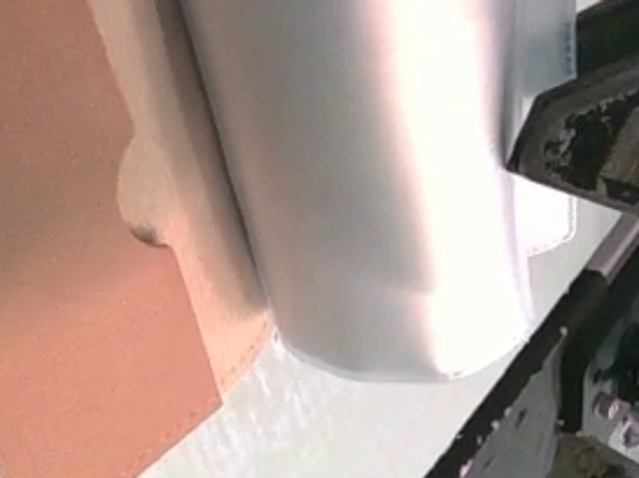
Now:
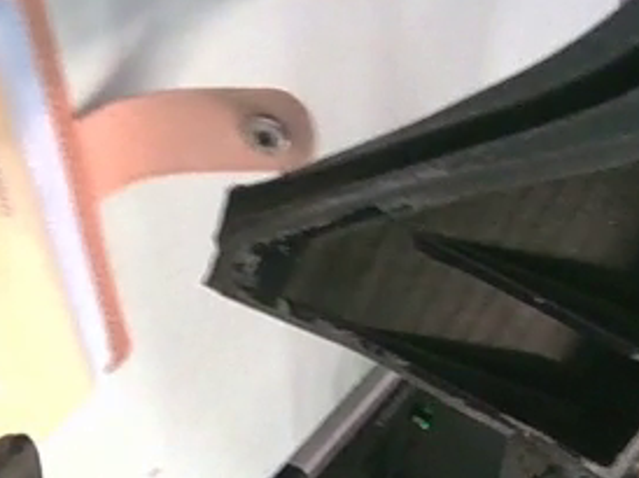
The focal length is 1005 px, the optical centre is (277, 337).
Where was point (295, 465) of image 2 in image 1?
[593, 268]
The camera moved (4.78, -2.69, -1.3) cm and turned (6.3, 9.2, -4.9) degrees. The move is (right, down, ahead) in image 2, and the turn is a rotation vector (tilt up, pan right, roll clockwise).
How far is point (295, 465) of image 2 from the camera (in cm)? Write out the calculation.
Same point in image 1: (593, 268)
Lens distortion: small
Corrected for the turn = (593, 268) rotated by (-6.3, -9.2, 4.9) degrees = (423, 399)
Shift in x = 423 - 295 = 128 px
Pixels from centre = 423 - 277 = 146 px
Depth = (focal length * move right - pixels from centre * move ahead) / shift = (1005 * 4.78 - 146 * (-1.3)) / 128 = (4803.9 - (-189.8)) / 128 = 4993.7 / 128 = 39.0 cm
